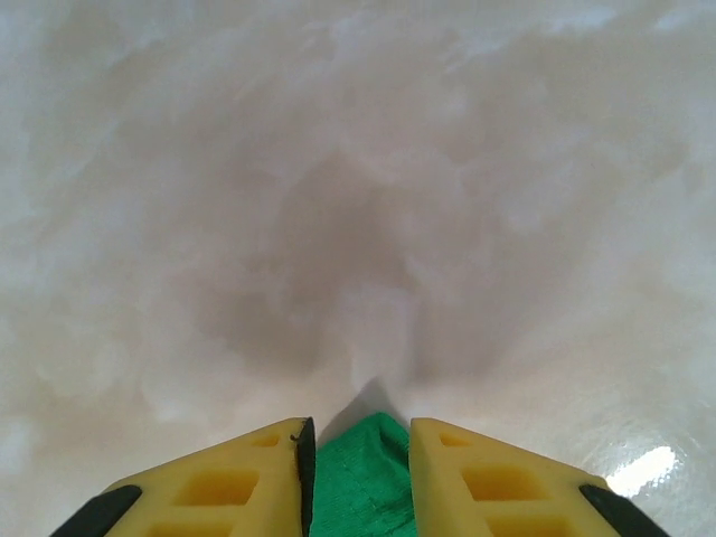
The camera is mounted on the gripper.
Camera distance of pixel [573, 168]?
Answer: 9.8 cm
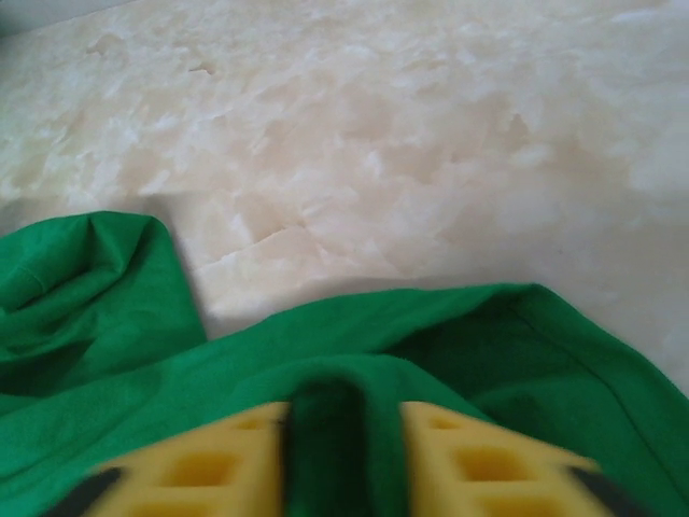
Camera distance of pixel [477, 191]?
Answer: 20.5 cm
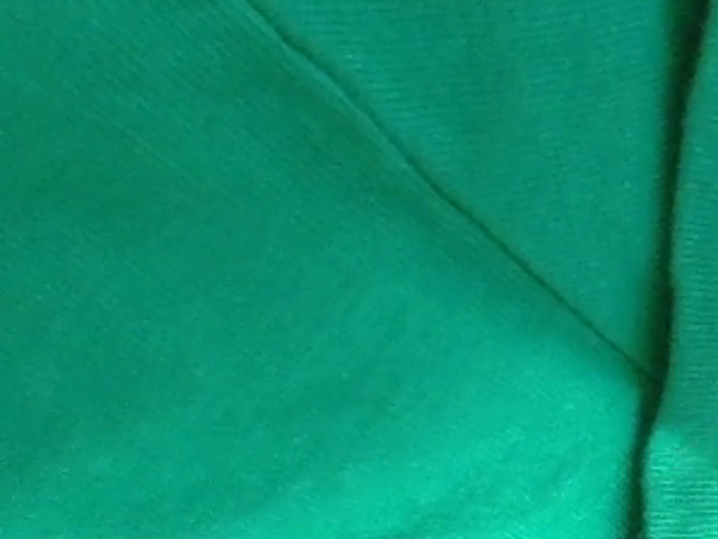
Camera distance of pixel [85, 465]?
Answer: 9.2 cm
